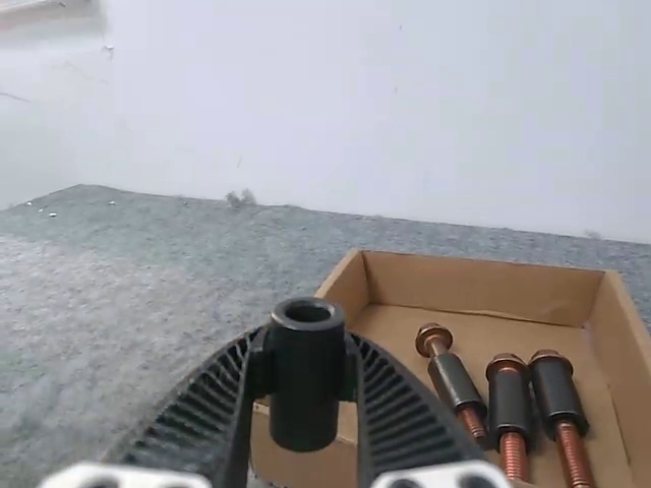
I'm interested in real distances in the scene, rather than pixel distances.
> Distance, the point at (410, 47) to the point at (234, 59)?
Straight line: 0.18 metres.
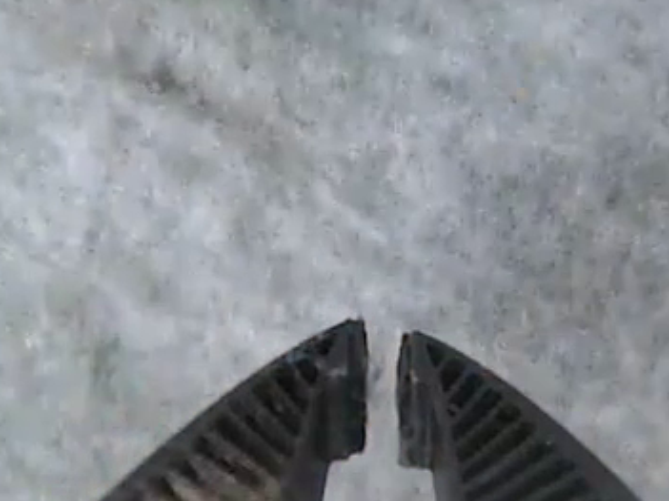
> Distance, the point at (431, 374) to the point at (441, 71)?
Straight line: 0.07 metres.
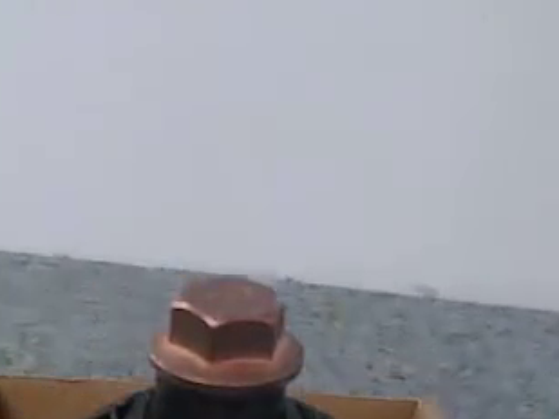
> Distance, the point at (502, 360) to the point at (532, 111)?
Straight line: 0.11 metres.
